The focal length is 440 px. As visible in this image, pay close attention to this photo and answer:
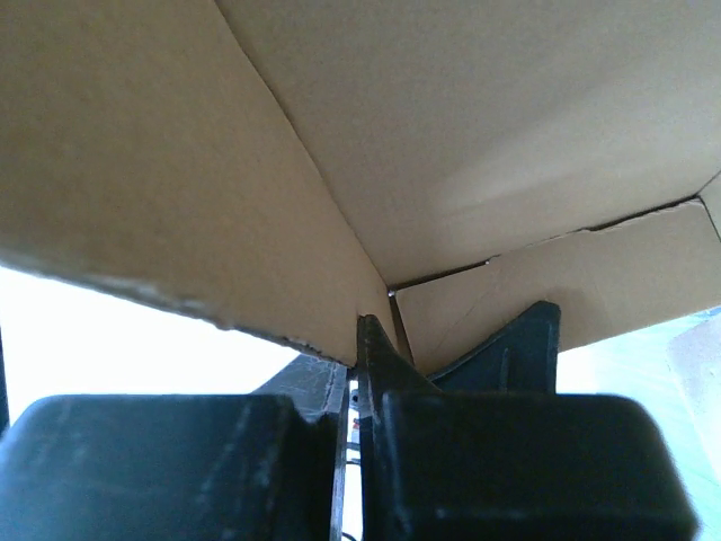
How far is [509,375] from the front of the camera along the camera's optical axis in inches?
8.83

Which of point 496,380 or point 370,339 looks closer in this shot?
point 370,339

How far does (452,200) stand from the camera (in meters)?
0.162

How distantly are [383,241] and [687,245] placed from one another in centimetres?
16.3

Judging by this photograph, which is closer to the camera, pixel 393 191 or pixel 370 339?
pixel 370 339

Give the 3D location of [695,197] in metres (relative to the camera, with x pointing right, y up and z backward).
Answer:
(0.173, 0.038, -0.227)

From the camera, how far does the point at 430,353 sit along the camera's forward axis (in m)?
0.242

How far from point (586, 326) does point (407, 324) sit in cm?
9.5

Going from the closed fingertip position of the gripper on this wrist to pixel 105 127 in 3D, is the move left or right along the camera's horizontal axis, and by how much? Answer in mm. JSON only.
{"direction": "left", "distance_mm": 27}

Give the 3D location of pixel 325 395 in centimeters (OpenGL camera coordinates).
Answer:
(-0.7, -2.3, -8.2)

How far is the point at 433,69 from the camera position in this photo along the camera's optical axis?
9.8cm

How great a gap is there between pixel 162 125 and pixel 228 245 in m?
0.020

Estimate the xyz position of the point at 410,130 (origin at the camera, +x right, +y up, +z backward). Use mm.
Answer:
(13, 37, -117)

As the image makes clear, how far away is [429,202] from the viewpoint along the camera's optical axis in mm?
159

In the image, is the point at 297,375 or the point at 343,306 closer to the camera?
the point at 297,375

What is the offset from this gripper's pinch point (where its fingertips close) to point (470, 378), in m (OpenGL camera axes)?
(0.059, -0.038, -0.080)

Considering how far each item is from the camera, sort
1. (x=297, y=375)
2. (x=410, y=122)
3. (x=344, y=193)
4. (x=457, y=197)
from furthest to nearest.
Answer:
(x=457, y=197), (x=344, y=193), (x=410, y=122), (x=297, y=375)

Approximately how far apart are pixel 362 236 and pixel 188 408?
136 mm

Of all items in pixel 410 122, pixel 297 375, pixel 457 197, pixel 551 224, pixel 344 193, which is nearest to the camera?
pixel 297 375

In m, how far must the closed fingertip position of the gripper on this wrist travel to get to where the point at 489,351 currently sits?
0.105

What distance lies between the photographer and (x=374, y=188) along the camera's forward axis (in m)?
0.139

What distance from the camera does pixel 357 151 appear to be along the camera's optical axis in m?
0.119

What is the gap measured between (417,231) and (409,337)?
83 mm

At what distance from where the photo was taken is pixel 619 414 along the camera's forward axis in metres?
0.034

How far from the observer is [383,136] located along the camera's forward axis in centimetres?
11.7

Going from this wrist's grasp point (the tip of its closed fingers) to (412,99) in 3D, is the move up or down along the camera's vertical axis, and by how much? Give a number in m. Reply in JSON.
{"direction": "up", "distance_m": 0.059}

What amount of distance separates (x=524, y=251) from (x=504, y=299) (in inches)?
1.09
